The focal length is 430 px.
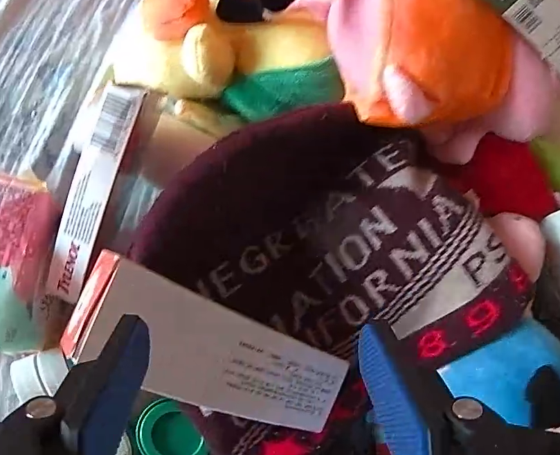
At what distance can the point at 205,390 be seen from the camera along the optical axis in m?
0.16

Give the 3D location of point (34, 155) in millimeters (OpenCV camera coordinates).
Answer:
(-165, -48, 250)

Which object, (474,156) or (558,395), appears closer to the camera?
(558,395)

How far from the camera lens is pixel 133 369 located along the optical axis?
3.83 inches

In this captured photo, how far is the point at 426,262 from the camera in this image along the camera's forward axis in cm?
20.0

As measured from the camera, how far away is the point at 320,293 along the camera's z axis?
0.22m

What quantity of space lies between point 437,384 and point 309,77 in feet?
0.62

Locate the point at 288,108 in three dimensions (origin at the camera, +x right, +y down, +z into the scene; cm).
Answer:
(0.5, -7.0, 24.3)

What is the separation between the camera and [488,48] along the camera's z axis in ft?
0.62

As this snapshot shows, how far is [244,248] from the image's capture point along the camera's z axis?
0.21 m

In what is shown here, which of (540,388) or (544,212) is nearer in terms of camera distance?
(540,388)

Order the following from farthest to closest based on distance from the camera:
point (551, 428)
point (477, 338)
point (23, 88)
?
1. point (23, 88)
2. point (477, 338)
3. point (551, 428)

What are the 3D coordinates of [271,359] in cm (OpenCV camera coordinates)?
(-0.3, 5.7, 17.7)

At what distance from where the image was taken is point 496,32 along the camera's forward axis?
0.629 ft

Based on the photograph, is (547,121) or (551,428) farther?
(547,121)

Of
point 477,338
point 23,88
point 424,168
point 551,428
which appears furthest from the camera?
point 23,88

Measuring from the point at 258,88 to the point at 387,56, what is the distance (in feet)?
0.30

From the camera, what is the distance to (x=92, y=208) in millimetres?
174

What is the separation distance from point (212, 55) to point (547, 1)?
193 millimetres

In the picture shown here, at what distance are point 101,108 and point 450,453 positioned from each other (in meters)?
0.17

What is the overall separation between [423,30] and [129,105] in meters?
0.13

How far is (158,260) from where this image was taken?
0.17 metres

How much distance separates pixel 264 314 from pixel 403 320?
7.1 cm
